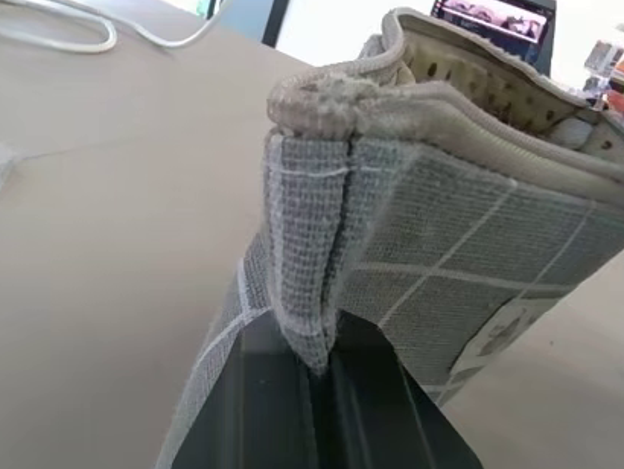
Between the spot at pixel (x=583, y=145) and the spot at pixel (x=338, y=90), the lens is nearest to the spot at pixel (x=338, y=90).
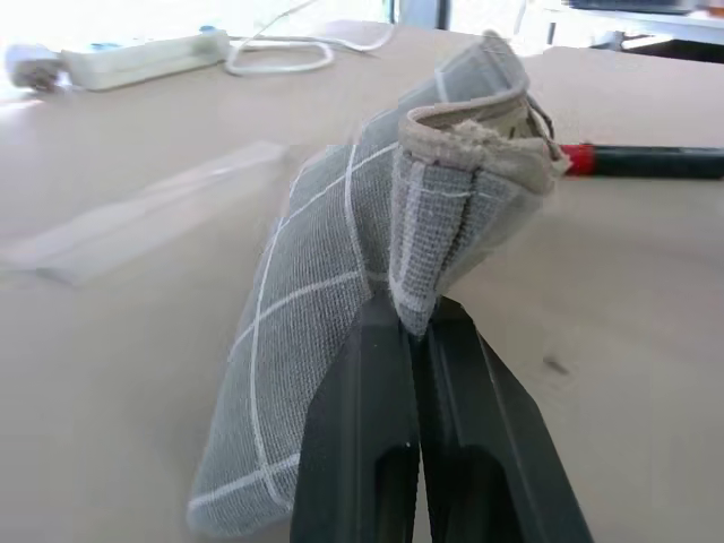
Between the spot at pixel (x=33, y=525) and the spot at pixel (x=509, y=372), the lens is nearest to the spot at pixel (x=509, y=372).
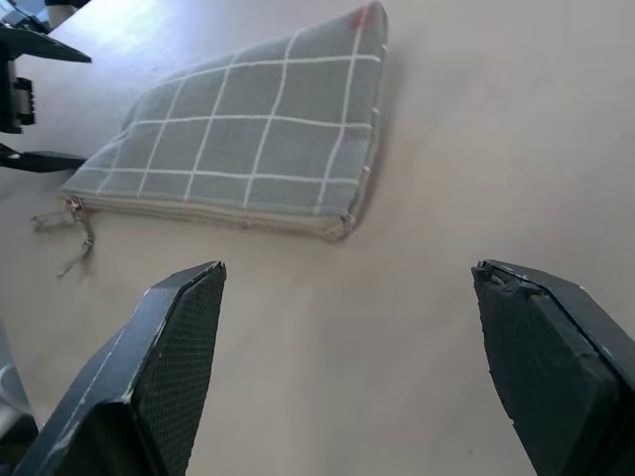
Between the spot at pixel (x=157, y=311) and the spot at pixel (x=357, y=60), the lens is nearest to the spot at pixel (x=157, y=311).
